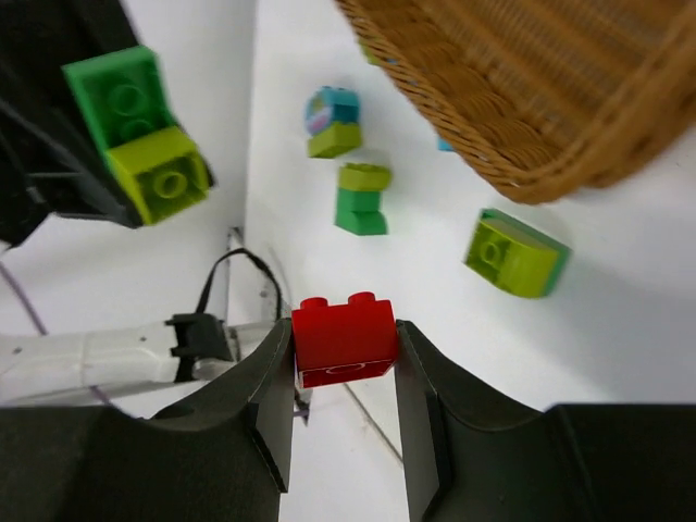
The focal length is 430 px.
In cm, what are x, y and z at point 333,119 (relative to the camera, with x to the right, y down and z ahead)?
(-2.2, -14.3, 41.5)

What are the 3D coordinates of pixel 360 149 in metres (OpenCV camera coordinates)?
(0.005, -0.117, 0.429)

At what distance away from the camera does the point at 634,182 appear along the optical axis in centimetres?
21.2

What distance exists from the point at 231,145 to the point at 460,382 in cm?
80.6

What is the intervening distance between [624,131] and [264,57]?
593mm

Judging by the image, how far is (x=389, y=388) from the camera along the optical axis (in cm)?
41.9

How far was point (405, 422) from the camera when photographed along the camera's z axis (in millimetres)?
118

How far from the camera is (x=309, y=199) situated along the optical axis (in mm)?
544

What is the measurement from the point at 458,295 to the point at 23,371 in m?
0.447

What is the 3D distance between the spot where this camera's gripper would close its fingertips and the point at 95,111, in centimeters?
12.6

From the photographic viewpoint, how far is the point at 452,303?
33.3 centimetres

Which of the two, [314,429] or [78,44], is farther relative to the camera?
[314,429]

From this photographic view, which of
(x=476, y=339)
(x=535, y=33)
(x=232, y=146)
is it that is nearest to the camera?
(x=535, y=33)

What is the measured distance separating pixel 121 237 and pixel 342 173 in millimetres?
577

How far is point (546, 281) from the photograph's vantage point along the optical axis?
0.245 metres

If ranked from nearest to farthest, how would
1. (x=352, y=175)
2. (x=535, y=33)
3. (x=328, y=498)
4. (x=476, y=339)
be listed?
1. (x=535, y=33)
2. (x=476, y=339)
3. (x=352, y=175)
4. (x=328, y=498)

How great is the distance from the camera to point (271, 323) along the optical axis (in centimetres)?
62.0

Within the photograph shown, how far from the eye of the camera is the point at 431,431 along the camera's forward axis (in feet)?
0.257

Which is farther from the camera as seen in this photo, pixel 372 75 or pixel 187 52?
pixel 187 52

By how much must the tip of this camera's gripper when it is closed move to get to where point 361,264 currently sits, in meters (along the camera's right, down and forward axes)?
(0.009, -0.023, 0.298)

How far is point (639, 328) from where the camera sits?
21.6 centimetres

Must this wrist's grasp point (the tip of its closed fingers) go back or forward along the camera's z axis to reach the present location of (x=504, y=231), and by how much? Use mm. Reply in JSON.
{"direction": "forward", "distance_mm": 102}

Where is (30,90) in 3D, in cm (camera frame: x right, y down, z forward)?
(-14.6, -7.9, 19.0)

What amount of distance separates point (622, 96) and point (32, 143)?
0.267 meters

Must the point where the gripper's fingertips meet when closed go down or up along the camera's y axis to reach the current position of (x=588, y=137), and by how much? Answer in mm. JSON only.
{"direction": "up", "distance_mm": 73}

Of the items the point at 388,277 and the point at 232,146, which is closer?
the point at 388,277
